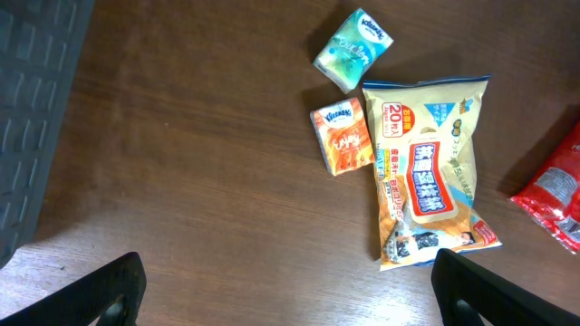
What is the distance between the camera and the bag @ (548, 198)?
0.350 m
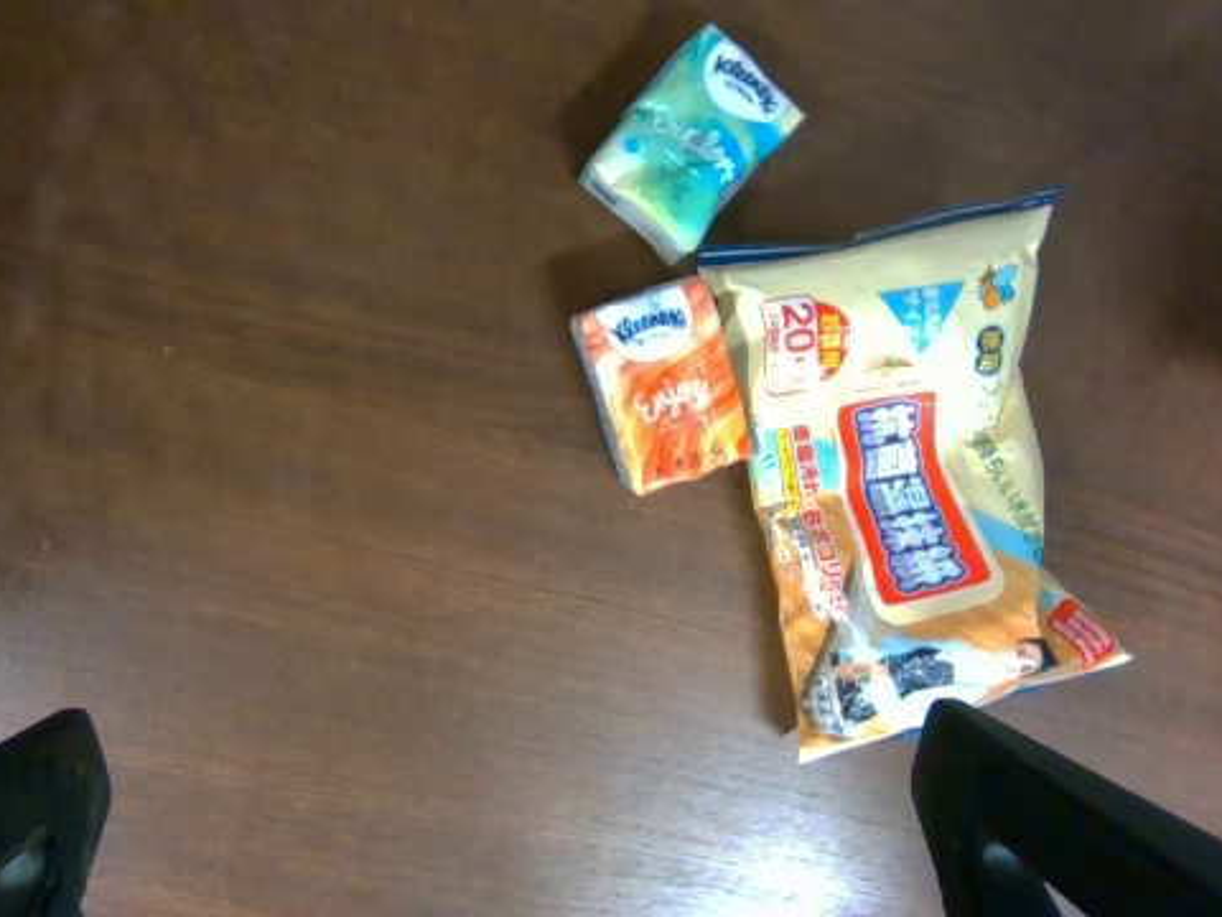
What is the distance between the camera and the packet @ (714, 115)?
0.315 m
